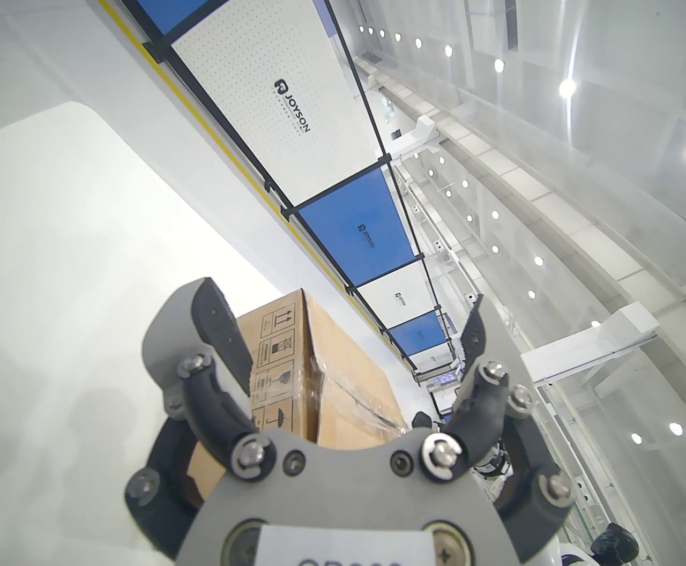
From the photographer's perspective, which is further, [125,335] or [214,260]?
[214,260]

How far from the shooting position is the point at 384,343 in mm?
4435

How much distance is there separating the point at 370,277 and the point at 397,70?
37.622 feet

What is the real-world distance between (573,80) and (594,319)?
6346mm

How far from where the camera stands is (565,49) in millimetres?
5328

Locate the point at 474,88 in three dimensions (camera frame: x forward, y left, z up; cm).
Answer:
(818.1, -416.1, 650.2)

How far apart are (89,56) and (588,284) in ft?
34.69

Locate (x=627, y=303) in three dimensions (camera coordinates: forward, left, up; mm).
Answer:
(6375, -7540, -544)

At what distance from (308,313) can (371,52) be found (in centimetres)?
1469.3

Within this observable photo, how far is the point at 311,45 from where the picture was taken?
1.64 metres

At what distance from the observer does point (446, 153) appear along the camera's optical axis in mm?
9717

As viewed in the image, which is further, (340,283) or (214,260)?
(340,283)

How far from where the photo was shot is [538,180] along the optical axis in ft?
26.33

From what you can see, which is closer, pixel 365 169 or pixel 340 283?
pixel 365 169

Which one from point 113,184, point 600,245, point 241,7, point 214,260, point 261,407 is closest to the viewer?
point 261,407

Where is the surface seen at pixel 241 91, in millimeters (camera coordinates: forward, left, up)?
(1763, 772, 1373)

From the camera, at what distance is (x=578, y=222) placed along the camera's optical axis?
7332 mm

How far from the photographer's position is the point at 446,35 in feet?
25.32

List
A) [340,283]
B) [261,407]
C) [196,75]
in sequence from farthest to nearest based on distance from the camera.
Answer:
1. [340,283]
2. [196,75]
3. [261,407]

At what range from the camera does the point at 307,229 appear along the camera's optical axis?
2.73 meters

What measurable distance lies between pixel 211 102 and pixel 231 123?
0.18m

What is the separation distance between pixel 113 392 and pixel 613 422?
11.25 m

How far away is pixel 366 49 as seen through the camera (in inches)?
420.57
